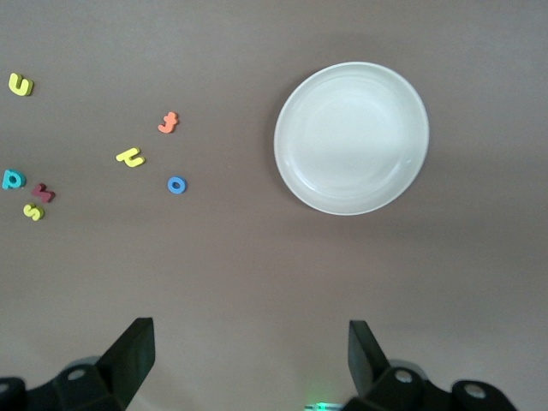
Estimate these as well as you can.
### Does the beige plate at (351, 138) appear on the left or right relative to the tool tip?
right

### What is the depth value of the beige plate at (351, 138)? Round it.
around 0.45 metres

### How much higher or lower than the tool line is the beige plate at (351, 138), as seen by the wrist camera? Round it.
0.12 metres up

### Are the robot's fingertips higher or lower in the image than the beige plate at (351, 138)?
lower

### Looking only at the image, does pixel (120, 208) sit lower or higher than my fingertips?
higher

